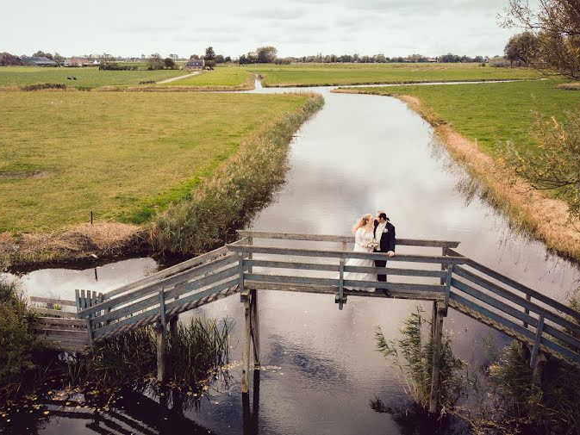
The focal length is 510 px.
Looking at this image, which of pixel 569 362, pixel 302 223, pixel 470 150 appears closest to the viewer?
pixel 569 362

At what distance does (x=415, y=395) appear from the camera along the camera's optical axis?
50.2 ft

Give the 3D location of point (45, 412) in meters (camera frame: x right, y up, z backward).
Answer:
(-7.06, -5.62, -14.44)

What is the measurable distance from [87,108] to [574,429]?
71.0 meters

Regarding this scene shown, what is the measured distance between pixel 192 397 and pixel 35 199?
20.5 m

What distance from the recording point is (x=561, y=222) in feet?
93.8

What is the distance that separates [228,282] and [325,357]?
4.43 metres

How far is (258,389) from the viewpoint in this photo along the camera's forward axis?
623 inches

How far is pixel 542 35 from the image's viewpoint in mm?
16178

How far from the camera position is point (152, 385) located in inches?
622

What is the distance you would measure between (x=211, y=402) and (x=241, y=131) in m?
42.5

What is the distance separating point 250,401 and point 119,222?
15114 millimetres

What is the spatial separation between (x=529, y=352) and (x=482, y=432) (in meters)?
2.83

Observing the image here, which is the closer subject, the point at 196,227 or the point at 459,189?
the point at 196,227

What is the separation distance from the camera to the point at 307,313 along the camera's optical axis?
793 inches

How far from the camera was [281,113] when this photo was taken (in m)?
68.3

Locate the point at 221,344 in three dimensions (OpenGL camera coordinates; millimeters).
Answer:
(-2329, -4350, -17327)

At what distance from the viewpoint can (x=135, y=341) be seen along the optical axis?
16.4 meters

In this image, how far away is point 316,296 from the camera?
21.6 metres

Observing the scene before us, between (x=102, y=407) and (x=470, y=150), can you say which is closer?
(x=102, y=407)

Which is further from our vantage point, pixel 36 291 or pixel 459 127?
pixel 459 127

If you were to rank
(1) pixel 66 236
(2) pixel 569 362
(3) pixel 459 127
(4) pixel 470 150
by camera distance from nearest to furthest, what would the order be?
(2) pixel 569 362, (1) pixel 66 236, (4) pixel 470 150, (3) pixel 459 127

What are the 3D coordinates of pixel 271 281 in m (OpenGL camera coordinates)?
(-0.58, -1.92, -15.40)
